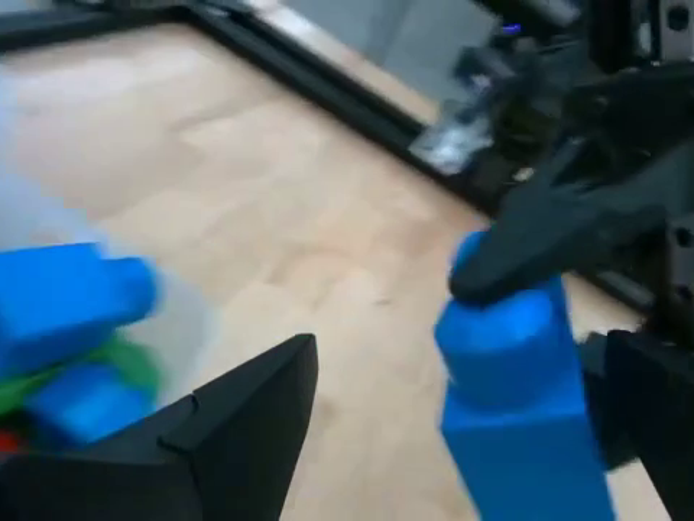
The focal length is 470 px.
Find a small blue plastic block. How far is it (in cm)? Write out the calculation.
Location: (42, 298)
Opposite edges: (43, 248), (66, 359)
Size in the image = sqrt((66 - 43)^2 + (359 - 248)^2) = 113 px
Physical size: about 3.9 cm
Depth = focal length * physical size / size in the image = 470 * 3.9 / 113 = 16.2 cm
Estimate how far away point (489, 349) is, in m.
0.105
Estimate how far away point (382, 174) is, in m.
0.467
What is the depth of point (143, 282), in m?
0.184
